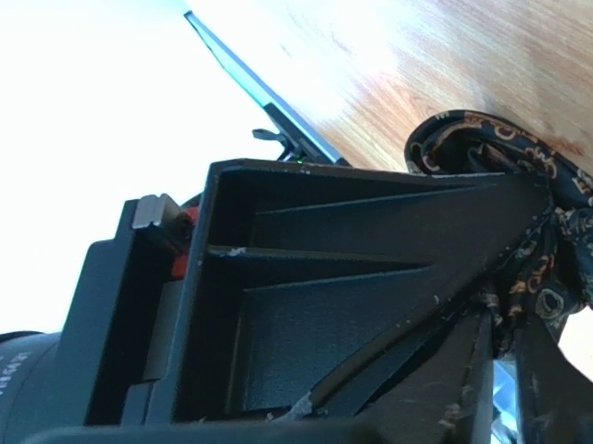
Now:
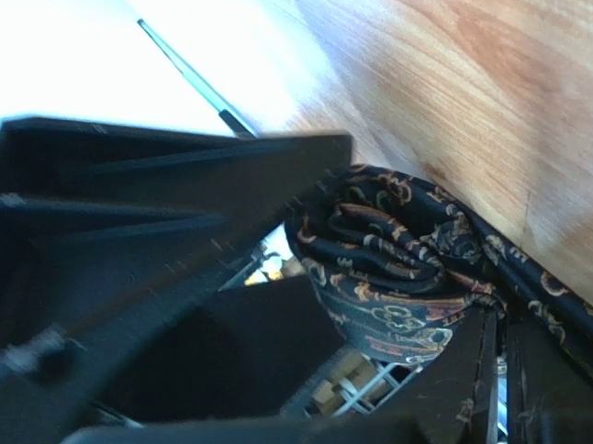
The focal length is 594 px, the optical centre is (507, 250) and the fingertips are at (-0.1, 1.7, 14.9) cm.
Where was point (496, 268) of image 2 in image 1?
out of view
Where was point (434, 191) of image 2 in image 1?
[578, 176]
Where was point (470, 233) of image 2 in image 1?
out of view
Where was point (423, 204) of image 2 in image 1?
[563, 189]
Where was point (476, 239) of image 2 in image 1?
out of view
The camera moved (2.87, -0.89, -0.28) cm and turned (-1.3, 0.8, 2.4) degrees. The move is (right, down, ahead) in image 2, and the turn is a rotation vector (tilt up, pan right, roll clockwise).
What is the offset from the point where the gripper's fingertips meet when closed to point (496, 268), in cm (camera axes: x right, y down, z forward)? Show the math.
In image 1: out of view, so can't triangulate
Depth by eye ≈ 13.8 cm
Right of the camera = (x - centre x) * depth / focal length = (496 - 507) * 13.8 / 594 = -0.3 cm
Down from the camera = (y - centre y) * depth / focal length = (268 - 250) * 13.8 / 594 = 0.4 cm
From the fingertips = (right, down, depth) - fingertips = (-0.3, 0.4, 13.8) - (-0.1, 1.7, 14.9) = (-0.2, -1.3, -1.1) cm
Between the fingers? maybe
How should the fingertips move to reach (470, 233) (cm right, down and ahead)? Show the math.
In image 1: out of view, so can't triangulate
Depth by eye ≈ 14.1 cm
Right of the camera = (x - centre x) * depth / focal length = (470 - 507) * 14.1 / 594 = -0.9 cm
Down from the camera = (y - centre y) * depth / focal length = (233 - 250) * 14.1 / 594 = -0.4 cm
From the fingertips = (right, down, depth) - fingertips = (-0.9, -0.4, 14.1) - (-0.1, 1.7, 14.9) = (-0.8, -2.1, -0.8) cm
Between the fingers? no
